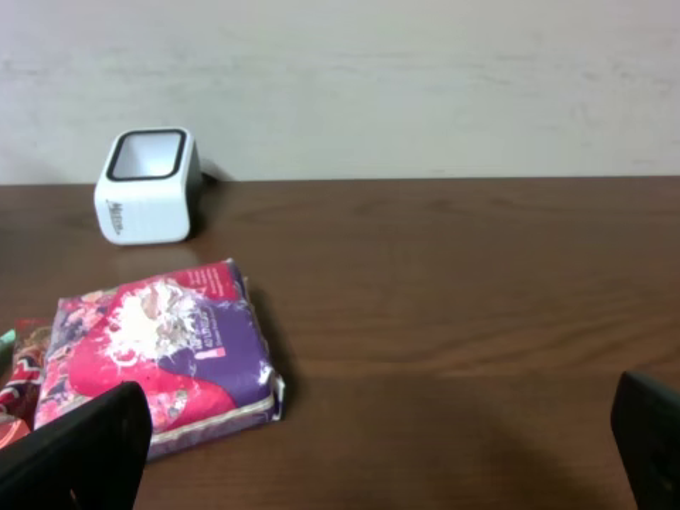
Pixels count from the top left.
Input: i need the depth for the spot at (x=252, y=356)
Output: About 27 cm
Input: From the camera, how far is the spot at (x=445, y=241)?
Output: About 47 cm
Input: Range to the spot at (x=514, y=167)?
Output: About 59 cm
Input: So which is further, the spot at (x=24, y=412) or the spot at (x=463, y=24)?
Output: The spot at (x=463, y=24)
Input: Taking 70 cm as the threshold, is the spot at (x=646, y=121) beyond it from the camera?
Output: No
